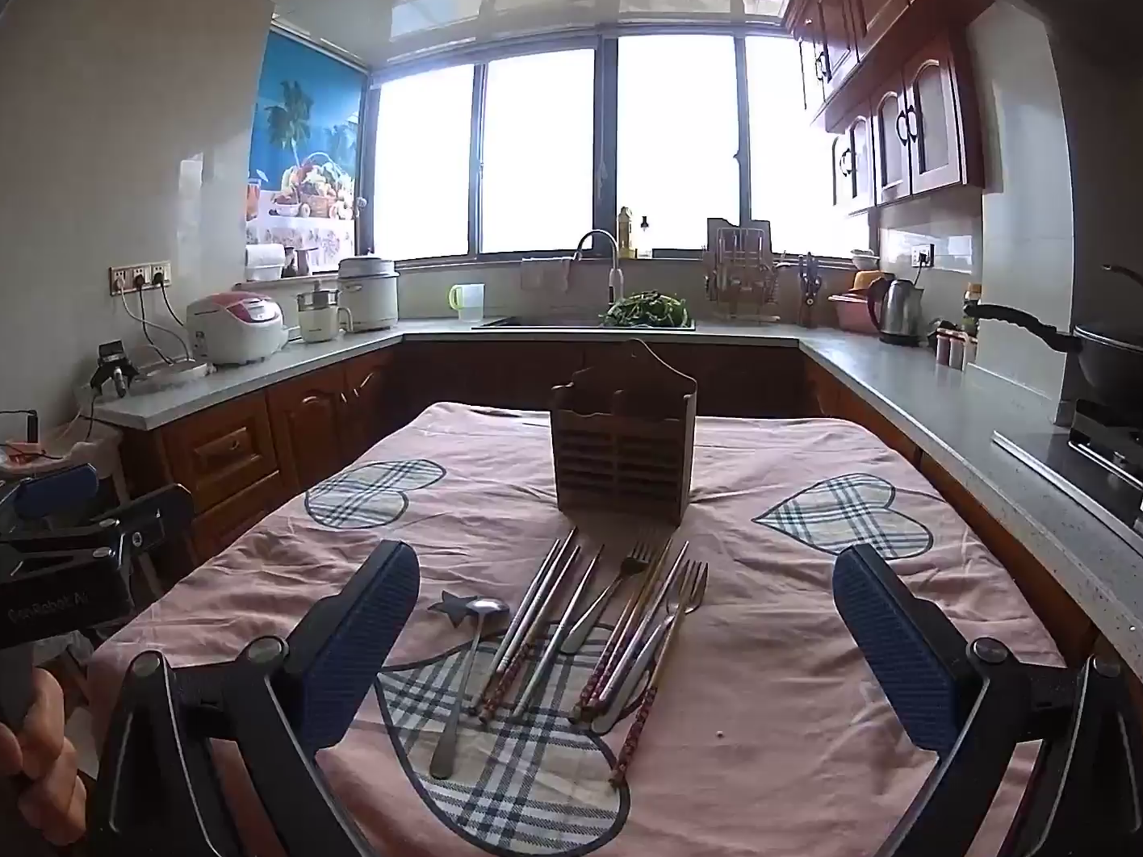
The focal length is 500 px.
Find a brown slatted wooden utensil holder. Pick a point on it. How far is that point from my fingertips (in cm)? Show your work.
Where the fingertips would meet: pixel (627, 537), depth: about 12.9 cm
Brown slatted wooden utensil holder: pixel (623, 416), depth: about 50.4 cm
Forward = object depth - fingertip depth = 50.4 - 12.9 = 37.5 cm
Right of the fingertips: about -0.1 cm
Down from the fingertips: about -2.0 cm
Total distance = sqrt(forward^2 + right^2 + down^2) = sqrt(37.5^2 + (-0.1)^2 + (-2.0)^2) = 37.6 cm
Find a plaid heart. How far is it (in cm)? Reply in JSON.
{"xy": [835, 515], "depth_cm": 50.7}
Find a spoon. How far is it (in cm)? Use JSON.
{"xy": [484, 609], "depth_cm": 36.3}
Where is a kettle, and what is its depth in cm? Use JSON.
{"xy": [893, 299], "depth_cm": 148.6}
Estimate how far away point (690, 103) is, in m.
2.077
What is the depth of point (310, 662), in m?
0.060
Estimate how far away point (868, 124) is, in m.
1.383
